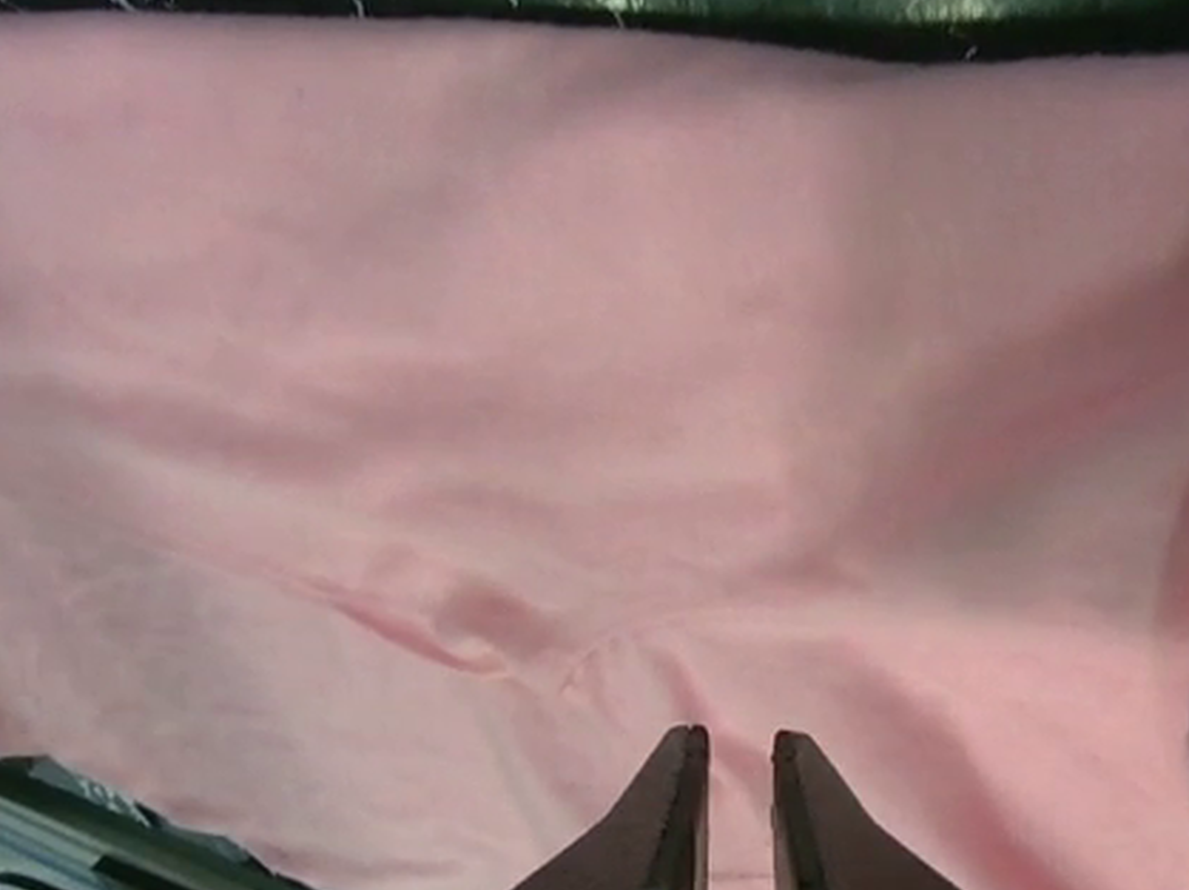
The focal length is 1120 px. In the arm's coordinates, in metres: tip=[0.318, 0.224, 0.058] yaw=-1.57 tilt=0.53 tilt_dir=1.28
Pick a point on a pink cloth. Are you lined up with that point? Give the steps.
Pink cloth: at (359, 425)
Spot straight below the gripper: (876, 564)
Error right in the picture ≈ -0.111 m
Error up in the picture ≈ -0.006 m (as if seen from straight overhead; perspective puts the point's pixel above the landing spot)
Picture right, in the arm's axes = (cos(yaw), sin(yaw)) = (cos(-1.57), sin(-1.57)) = (0.001, -1.000)
Picture up, in the arm's axes = (-sin(yaw), cos(yaw)) = (1.000, 0.001)
Move = error right * picture right + error up * picture up = -0.111 * (0.001, -1.000) + (-0.006) * (1.000, 0.001) = (-0.006, 0.111) m
Goal = tip + move = (0.318, 0.224) + (-0.006, 0.111) = (0.312, 0.335) m
Length of the move = sqrt((-0.006)^2 + 0.111^2) = 0.111 m
Lined up (within 0.02 m)? 0.111 >= 0.02, so no
